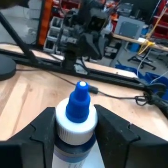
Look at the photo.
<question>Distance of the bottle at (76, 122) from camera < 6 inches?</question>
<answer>yep</answer>
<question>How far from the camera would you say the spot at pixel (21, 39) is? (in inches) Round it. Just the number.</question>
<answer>21</answer>
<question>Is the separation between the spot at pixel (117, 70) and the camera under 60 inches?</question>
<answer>yep</answer>
